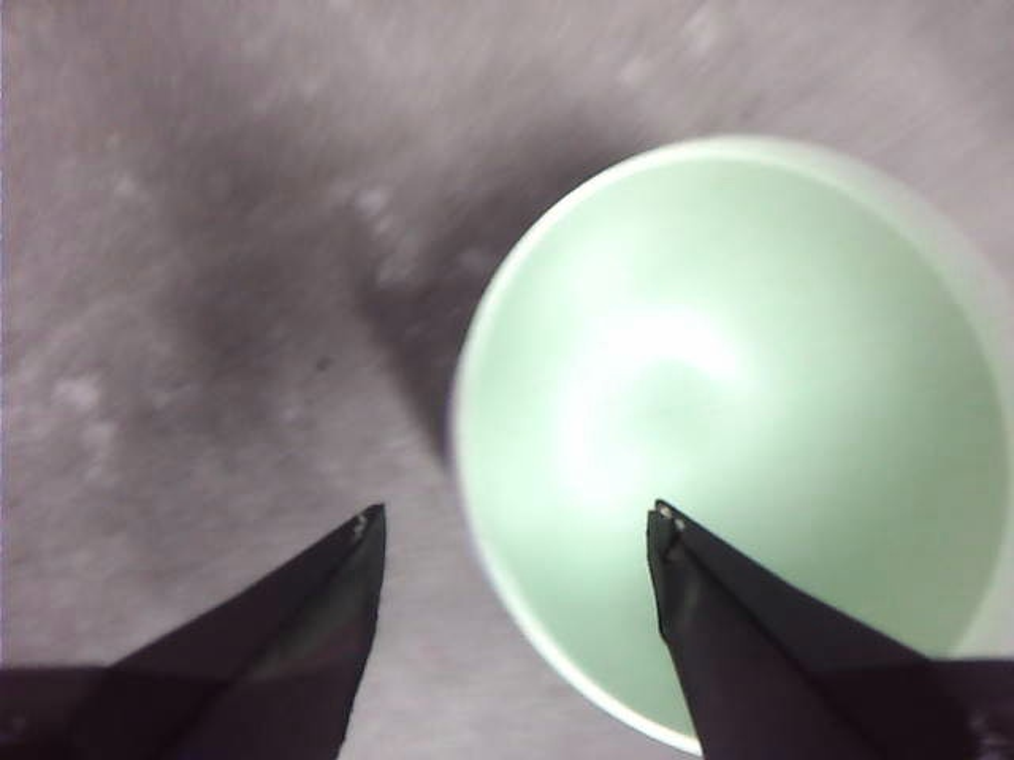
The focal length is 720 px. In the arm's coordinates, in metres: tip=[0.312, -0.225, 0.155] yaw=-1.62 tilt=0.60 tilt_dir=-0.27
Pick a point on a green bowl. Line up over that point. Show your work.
Green bowl: pixel (729, 410)
Spot straight below the gripper: (465, 535)
Error right in the image ≈ 0.101 m
Error up in the image ≈ 0.046 m
Image right, in the arm's axes = (cos(yaw), sin(yaw)) = (cos(-1.62), sin(-1.62)) = (-0.049, -0.999)
Image up, in the arm's axes = (-sin(yaw), cos(yaw)) = (0.999, -0.049)
Move = error right · image right + error up · image up = 0.101 · (-0.049, -0.999) + 0.046 · (0.999, -0.049) = (0.041, -0.103) m
New position = tip + move = (0.312, -0.225) + (0.041, -0.103) = (0.353, -0.328) m
Distance to move = √(0.041² + (-0.103)²) = 0.111 m
Lined up to begin with (within 0.02 m)? 0.111 ≥ 0.02, so no
